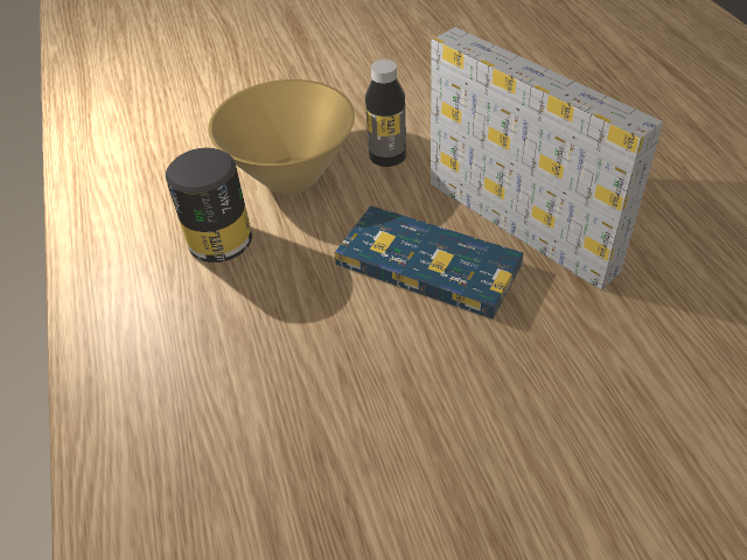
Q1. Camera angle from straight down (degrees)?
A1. Roughly 43 degrees.

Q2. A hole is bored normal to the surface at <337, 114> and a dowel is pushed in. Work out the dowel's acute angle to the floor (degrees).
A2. Roughly 30 degrees.

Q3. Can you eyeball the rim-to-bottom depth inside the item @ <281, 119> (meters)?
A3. Roughly 0.081 metres.

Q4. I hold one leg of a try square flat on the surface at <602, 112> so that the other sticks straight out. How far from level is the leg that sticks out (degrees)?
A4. Roughly 89 degrees.

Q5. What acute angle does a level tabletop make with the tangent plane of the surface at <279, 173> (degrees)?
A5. Roughly 60 degrees.

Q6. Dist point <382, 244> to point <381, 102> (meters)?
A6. Roughly 0.180 metres.

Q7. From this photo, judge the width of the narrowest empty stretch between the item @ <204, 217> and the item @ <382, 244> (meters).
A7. Roughly 0.105 metres.

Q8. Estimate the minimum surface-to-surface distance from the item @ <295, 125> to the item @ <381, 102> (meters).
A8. Roughly 0.017 metres.

